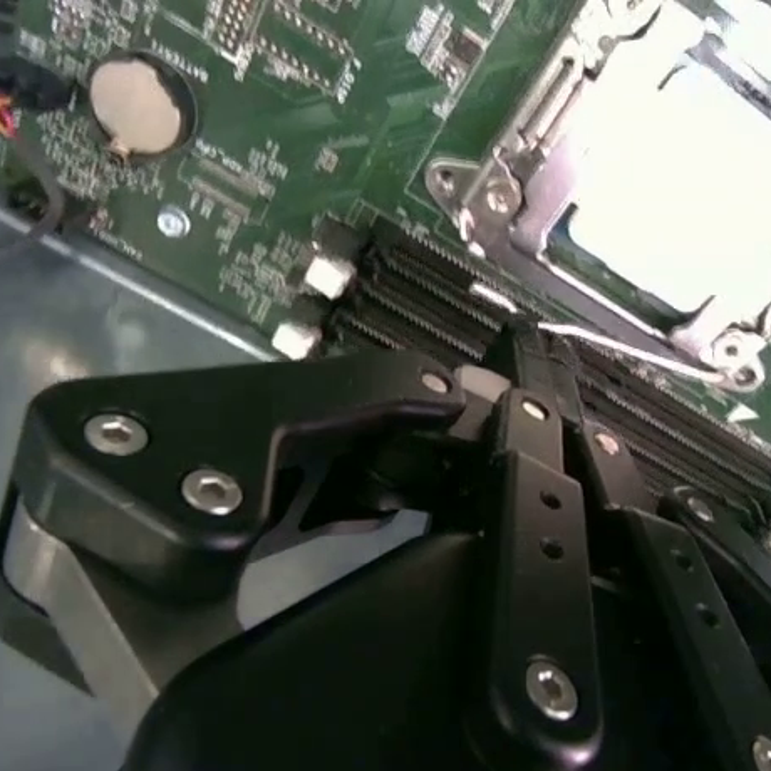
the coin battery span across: 2.3 centimetres
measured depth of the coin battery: 14.5 centimetres
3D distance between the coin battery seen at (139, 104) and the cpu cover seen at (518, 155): 8.4 centimetres
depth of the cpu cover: 14.5 centimetres
